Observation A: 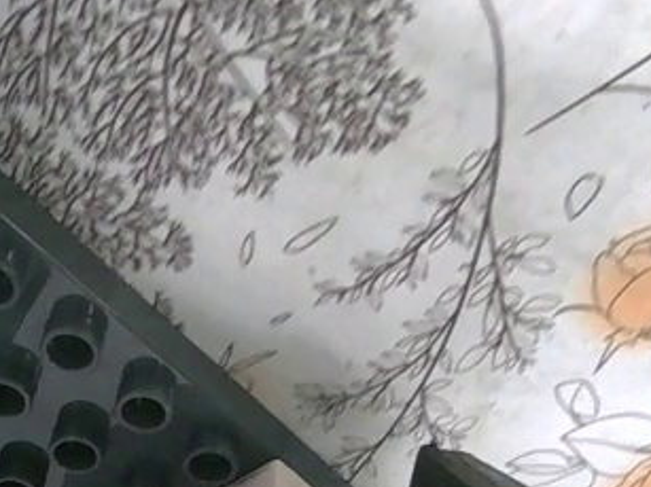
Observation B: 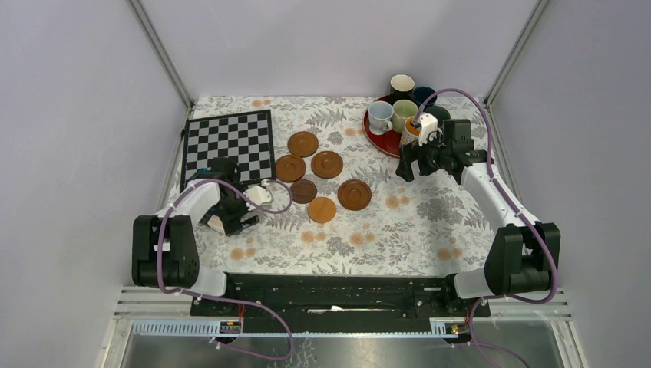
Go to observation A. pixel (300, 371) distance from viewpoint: 0.156m.
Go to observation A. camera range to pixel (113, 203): 0.137m.
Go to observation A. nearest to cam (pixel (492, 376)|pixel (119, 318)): Pixel (119, 318).
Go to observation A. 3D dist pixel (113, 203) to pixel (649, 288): 0.083m.
